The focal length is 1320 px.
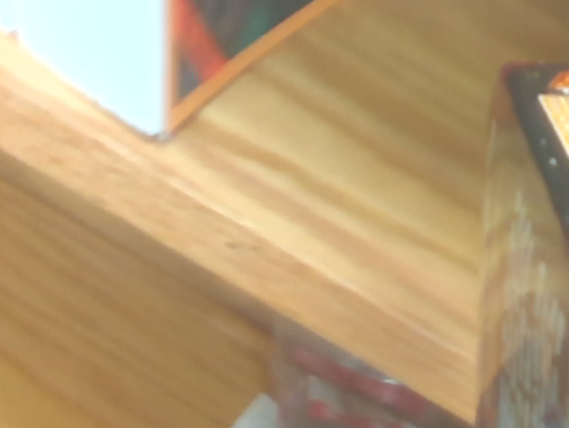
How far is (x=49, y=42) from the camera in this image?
31.6cm

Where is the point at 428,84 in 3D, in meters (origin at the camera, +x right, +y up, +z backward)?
(0.043, 0.039, -0.395)

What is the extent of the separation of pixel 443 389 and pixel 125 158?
0.095 metres

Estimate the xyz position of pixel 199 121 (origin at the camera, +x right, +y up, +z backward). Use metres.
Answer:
(-0.021, 0.023, -0.329)

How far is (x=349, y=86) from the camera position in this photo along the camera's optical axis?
0.373 metres

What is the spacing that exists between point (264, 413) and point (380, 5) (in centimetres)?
36.3

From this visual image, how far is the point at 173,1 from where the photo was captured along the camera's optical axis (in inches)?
11.88

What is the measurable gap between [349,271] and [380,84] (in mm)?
85

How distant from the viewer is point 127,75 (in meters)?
0.308

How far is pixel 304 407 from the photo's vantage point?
710 mm

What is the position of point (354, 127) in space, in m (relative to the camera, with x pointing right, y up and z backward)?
(0.019, 0.024, -0.360)

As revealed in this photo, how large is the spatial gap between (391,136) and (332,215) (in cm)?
4.6

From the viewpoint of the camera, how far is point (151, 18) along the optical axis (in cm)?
29.9

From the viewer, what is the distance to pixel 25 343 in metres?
0.709

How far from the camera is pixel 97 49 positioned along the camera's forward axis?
0.309 meters

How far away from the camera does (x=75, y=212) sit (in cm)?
77.2

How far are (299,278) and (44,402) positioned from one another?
41.0 centimetres
